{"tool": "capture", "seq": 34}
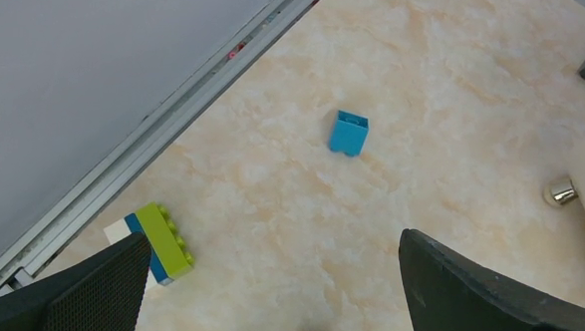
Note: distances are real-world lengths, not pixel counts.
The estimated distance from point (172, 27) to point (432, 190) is 11.5 inches.
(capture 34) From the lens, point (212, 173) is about 16.1 inches away.
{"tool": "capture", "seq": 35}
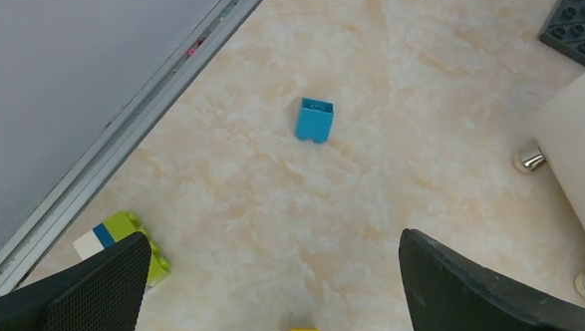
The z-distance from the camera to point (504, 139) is 17.4 inches.
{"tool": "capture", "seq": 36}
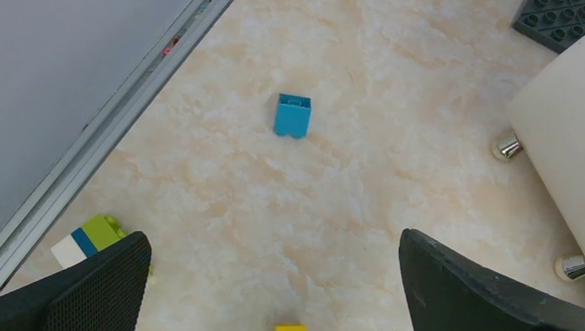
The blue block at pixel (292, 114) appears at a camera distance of 15.7 inches.
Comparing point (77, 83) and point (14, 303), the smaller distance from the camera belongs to point (14, 303).
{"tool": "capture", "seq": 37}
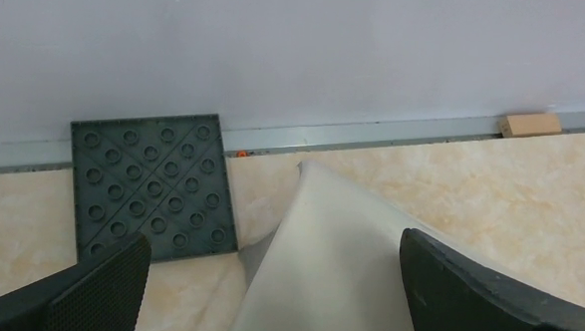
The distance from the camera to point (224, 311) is 13.9 inches.
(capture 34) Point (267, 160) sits 16.5 inches from the camera.
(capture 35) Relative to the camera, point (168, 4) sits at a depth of 17.0 inches.
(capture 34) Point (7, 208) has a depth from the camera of 14.7 inches.
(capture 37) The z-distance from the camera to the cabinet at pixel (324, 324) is 5.0 inches.
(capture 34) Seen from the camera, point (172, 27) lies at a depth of 16.0 inches.
